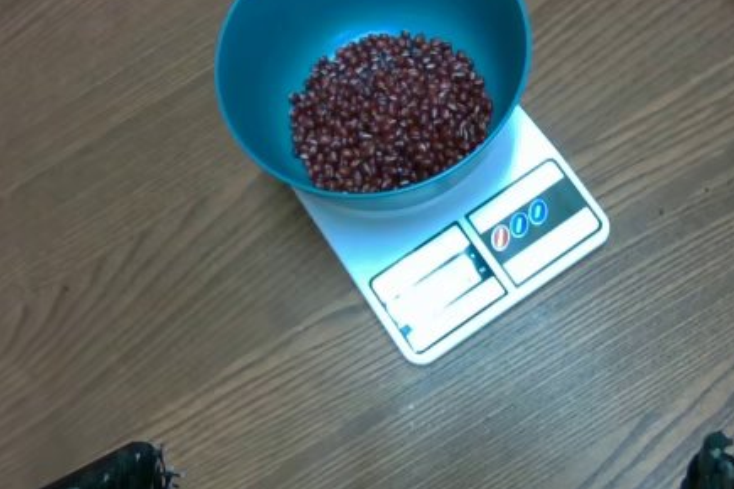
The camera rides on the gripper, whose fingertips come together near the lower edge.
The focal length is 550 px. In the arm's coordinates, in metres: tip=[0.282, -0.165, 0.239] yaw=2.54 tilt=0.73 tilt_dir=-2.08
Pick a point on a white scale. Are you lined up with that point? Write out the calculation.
White scale: pixel (447, 257)
Where the gripper would land if lowered straight down: (465, 445)
Gap right in the picture ≈ -0.008 m
Gap up in the picture ≈ 0.113 m
Picture right, in the arm's axes = (cos(yaw), sin(yaw)) = (cos(2.54), sin(2.54)) = (-0.824, 0.566)
Picture up, in the arm's axes = (-sin(yaw), cos(yaw)) = (-0.566, -0.824)
Move = gap right × picture right + gap up × picture up = -0.008 × (-0.824, 0.566) + 0.113 × (-0.566, -0.824) = (-0.057, -0.098) m
Target = tip + move = (0.282, -0.165) + (-0.057, -0.098) = (0.225, -0.263) m
Distance to move = √((-0.057)² + (-0.098)²) = 0.113 m
Lined up (within 0.02 m)? 0.113 ≥ 0.02, so no
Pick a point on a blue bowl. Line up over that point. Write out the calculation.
Blue bowl: pixel (297, 16)
Where the gripper would land if lowered straight down: (465, 445)
Gap right in the picture ≈ -0.097 m
Gap up in the picture ≈ 0.252 m
Picture right, in the arm's axes = (cos(yaw), sin(yaw)) = (cos(2.54), sin(2.54)) = (-0.824, 0.566)
Picture up, in the arm's axes = (-sin(yaw), cos(yaw)) = (-0.566, -0.824)
Move = gap right × picture right + gap up × picture up = -0.097 × (-0.824, 0.566) + 0.252 × (-0.566, -0.824) = (-0.063, -0.263) m
Target = tip + move = (0.282, -0.165) + (-0.063, -0.263) = (0.219, -0.428) m
Distance to move = √((-0.063)² + (-0.263)²) = 0.270 m
Lined up already (within 0.02 m)? 0.270 ≥ 0.02, so no
